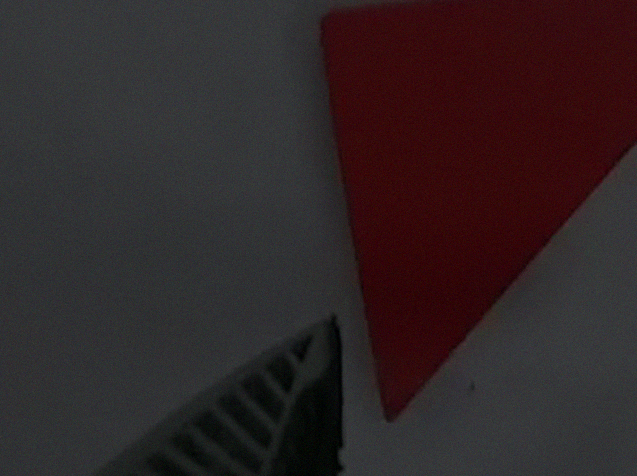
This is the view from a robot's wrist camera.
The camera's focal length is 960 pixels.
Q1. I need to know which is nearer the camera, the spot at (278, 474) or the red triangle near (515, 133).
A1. spot at (278, 474)

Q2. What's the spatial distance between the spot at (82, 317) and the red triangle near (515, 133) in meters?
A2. 0.084

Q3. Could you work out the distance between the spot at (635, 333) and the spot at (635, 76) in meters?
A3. 0.044

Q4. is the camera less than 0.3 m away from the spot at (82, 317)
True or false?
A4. True.

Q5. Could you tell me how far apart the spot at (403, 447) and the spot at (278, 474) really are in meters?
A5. 0.075

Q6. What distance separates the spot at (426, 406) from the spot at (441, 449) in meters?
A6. 0.009

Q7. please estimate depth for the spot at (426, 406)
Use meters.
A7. 0.171

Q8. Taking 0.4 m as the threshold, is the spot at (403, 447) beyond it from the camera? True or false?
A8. False.

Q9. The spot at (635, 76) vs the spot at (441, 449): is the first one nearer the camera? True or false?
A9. True.

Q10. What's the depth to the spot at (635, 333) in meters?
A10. 0.159

